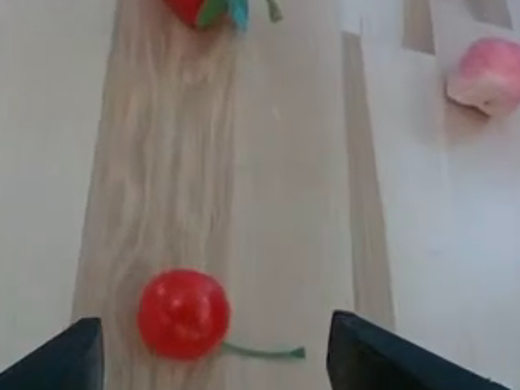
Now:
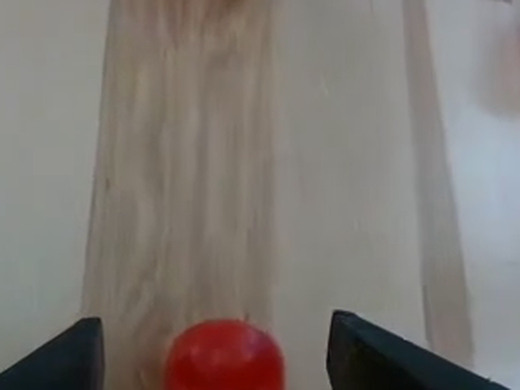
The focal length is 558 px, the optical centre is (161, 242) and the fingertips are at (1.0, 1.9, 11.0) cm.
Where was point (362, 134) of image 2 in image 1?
[306, 150]
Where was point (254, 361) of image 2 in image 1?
[207, 303]
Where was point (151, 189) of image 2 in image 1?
[136, 182]
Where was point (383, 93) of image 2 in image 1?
[324, 120]
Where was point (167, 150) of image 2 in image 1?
[149, 154]
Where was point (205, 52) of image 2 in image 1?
[182, 84]
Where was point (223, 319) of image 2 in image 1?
[185, 270]
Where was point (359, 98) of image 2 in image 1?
[304, 123]
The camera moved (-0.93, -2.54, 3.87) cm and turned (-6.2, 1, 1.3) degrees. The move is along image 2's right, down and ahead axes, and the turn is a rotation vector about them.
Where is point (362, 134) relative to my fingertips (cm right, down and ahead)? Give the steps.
In image 1: (306, 150)
Lens distortion: small
With the camera's turn undone = (306, 150) rotated by (6.2, -1, -1.3) degrees = (296, 84)
Shift in x = 296 - 362 = -66 px
Pixels from centre = 296 - 161 = 135 px
Depth = (focal length * move right - pixels from centre * move ahead) / shift = (558 * (-0.93) - 135 * 3.87) / (-66) = (-518.94 - 522.45) / (-66) = -1041.39 / (-66) = 15.8 cm
Right of the camera = (x - centre x) * depth / focal length = (362 - 161) * 15.8 / 558 = 5.7 cm
Down from the camera = (y - centre y) * depth / focal length = (134 - 242) * 15.8 / 558 = -3.1 cm
Offset = (right, down, depth) - fingertips = (5.7, -3.1, 15.8) - (1.0, 1.9, 11.0) = (4.7, -5.0, 4.8) cm
Would the fingertips close on that exact spot? no
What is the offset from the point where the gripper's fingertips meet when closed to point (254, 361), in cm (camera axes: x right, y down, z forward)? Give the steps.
In image 1: (207, 303)
Lens distortion: small
With the camera's turn undone = (207, 303) rotated by (6.2, -1, -1.3) degrees = (198, 241)
Shift in y = 241 - 361 = -120 px
Pixels from centre = 241 - 242 = -1 px
Depth = (focal length * move down - pixels from centre * move ahead) / shift = (558 * (-2.54) - (-1) * 3.87) / (-120) = (-1417.32 - (-3.87)) / (-120) = -1413.45 / (-120) = 11.8 cm
Right of the camera = (x - centre x) * depth / focal length = (254 - 161) * 11.8 / 558 = 2.0 cm
Down from the camera = (y - centre y) * depth / focal length = (361 - 242) * 11.8 / 558 = 2.5 cm
Offset = (right, down, depth) - fingertips = (2.0, 2.5, 11.8) - (1.0, 1.9, 11.0) = (1.0, 0.6, 0.8) cm
Would the fingertips close on that exact spot? maybe
